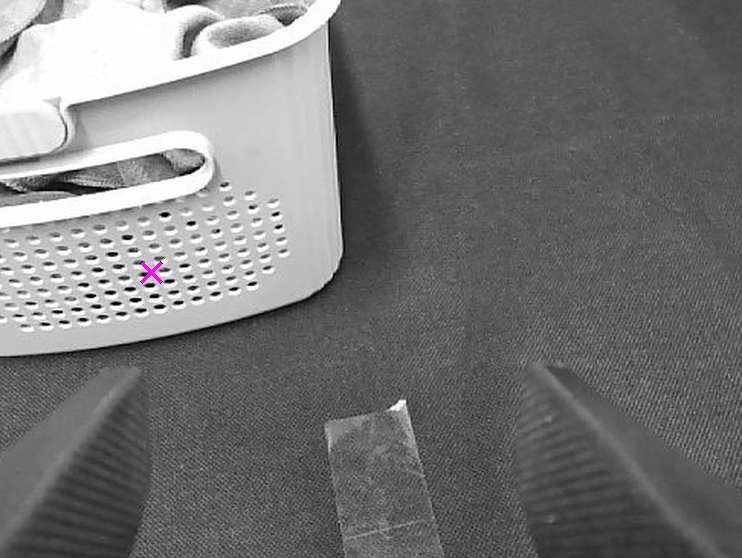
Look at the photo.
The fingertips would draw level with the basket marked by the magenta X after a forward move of twenty-four centimetres.
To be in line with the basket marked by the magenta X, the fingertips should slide nine centimetres left.
